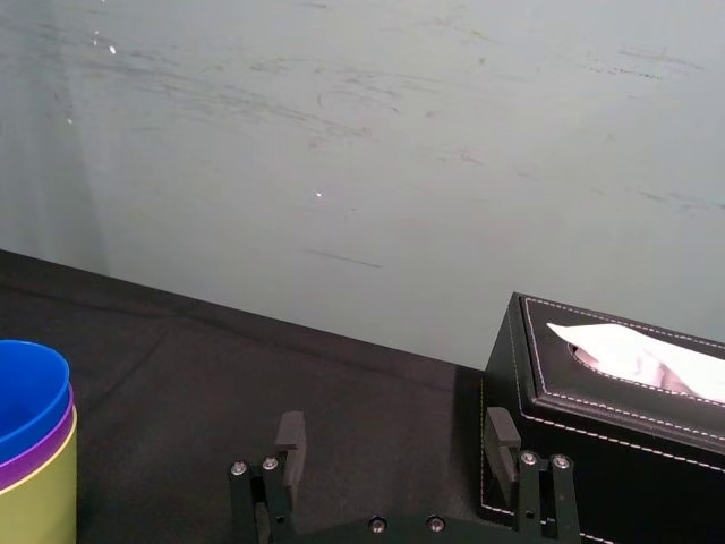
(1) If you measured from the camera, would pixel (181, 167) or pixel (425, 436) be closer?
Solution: Pixel (425, 436).
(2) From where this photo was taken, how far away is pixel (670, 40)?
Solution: 475 millimetres.
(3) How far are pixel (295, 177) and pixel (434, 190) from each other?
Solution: 197 millimetres.
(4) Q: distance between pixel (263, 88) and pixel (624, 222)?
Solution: 500 millimetres.
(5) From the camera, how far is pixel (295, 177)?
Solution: 632 millimetres.
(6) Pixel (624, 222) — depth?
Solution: 562 millimetres.
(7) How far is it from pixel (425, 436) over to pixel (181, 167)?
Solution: 546 millimetres.
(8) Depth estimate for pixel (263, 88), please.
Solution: 591 millimetres.
